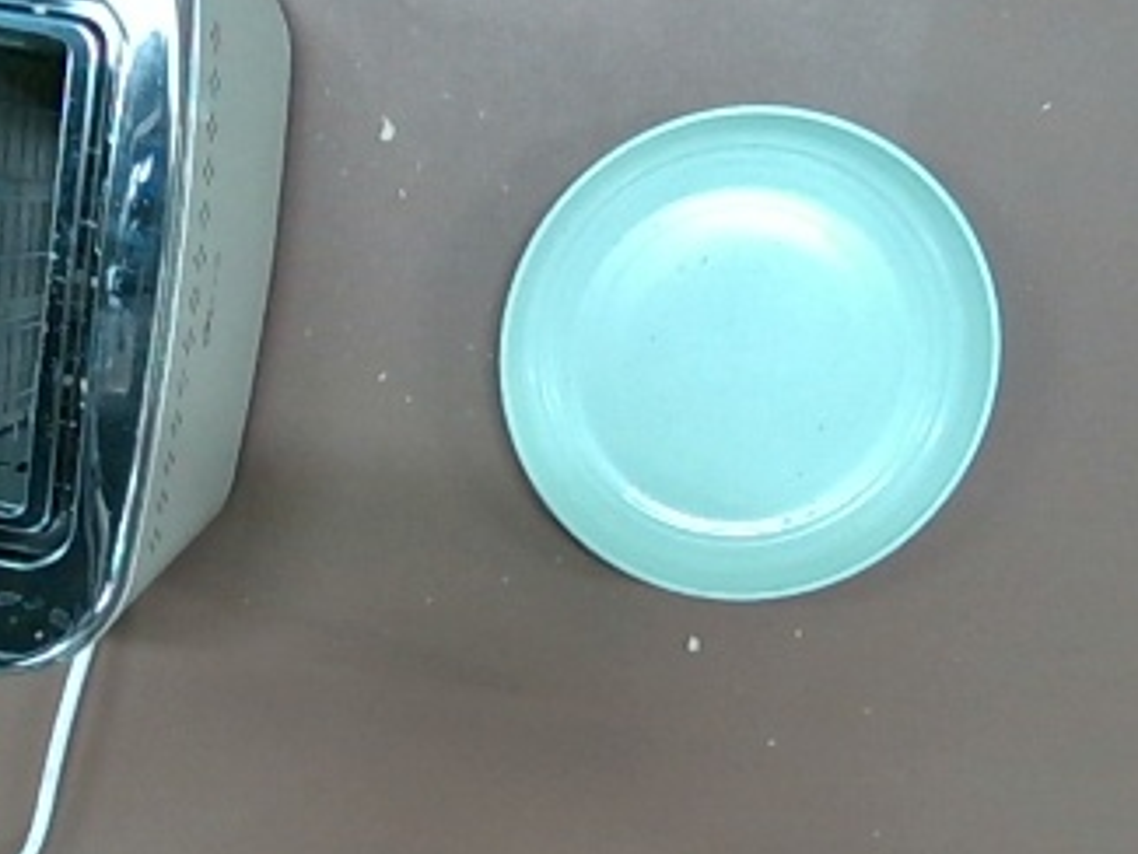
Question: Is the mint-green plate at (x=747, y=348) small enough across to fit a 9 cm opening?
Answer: No

